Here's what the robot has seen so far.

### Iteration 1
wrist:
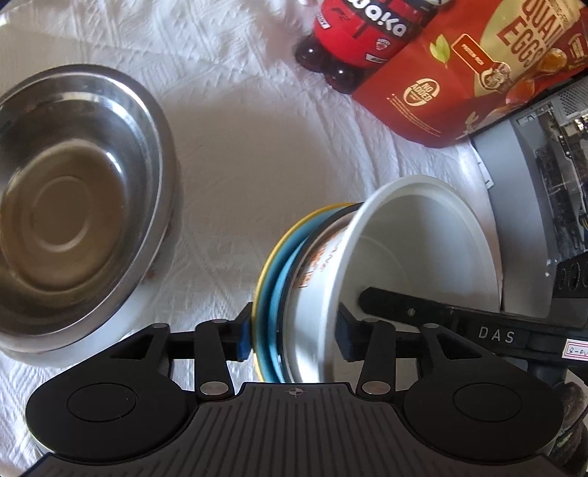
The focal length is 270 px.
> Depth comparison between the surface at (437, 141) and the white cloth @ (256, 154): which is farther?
the surface at (437, 141)

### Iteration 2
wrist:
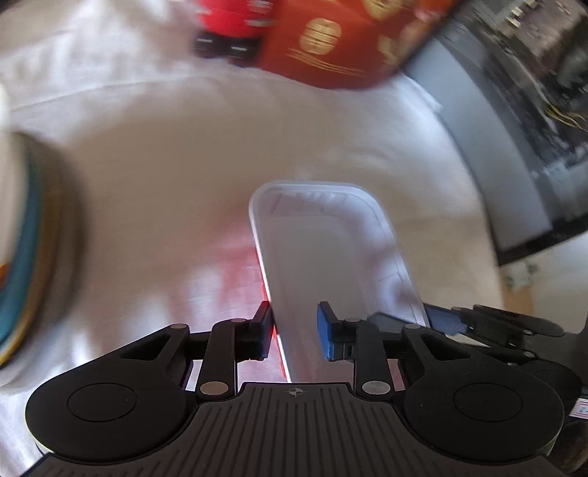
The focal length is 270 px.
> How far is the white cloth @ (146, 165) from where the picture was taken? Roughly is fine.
18 cm
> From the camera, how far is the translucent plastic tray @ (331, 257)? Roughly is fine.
20 cm
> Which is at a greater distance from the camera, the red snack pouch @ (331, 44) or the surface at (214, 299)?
the red snack pouch @ (331, 44)
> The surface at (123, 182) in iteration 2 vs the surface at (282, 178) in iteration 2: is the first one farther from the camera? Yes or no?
no
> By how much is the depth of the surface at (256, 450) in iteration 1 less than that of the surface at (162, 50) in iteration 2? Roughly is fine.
18 cm
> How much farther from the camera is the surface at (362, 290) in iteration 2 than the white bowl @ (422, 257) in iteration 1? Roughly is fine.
3 cm
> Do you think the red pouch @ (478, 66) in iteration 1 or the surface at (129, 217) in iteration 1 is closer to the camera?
the surface at (129, 217) in iteration 1
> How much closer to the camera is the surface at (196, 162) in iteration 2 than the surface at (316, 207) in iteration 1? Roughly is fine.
4 cm
